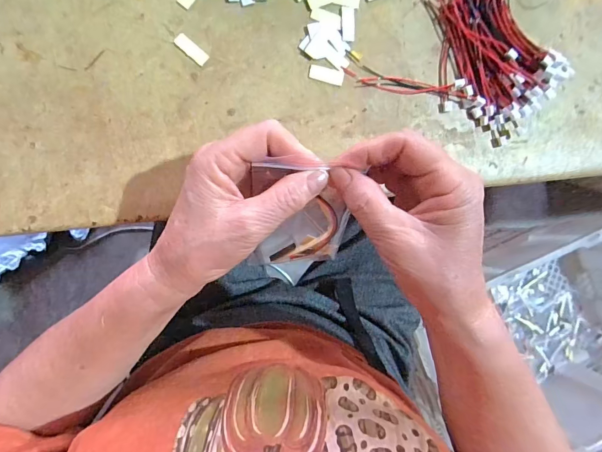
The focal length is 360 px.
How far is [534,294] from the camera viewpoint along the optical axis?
819 mm

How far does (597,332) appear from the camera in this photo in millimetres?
889

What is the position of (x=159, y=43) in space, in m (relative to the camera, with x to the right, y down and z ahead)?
(-0.111, -0.142, 0.269)

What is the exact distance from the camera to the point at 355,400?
0.966 feet

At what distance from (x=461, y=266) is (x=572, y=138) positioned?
0.23 meters

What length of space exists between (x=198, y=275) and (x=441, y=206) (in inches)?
5.65

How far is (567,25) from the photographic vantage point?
1.139 feet

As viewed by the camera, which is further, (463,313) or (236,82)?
(236,82)

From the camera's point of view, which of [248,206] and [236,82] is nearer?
[248,206]

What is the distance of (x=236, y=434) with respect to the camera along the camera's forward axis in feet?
0.77

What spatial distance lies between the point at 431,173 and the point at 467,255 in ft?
0.16

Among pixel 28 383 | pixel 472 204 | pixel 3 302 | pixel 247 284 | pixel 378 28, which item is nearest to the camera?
pixel 472 204

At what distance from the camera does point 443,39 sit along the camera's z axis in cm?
31.8

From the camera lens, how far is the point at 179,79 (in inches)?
10.74

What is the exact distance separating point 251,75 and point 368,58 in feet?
0.33

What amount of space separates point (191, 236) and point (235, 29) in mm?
180

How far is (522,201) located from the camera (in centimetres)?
115.9

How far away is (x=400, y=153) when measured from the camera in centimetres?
20.6

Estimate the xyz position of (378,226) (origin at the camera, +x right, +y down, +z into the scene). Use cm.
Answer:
(4.3, 0.0, 20.8)

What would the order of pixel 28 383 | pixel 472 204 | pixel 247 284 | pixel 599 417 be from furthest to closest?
pixel 599 417, pixel 247 284, pixel 28 383, pixel 472 204

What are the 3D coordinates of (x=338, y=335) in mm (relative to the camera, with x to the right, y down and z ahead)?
(41, 124, 412)

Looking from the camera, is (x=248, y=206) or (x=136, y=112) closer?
(x=248, y=206)

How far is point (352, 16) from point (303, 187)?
0.18m
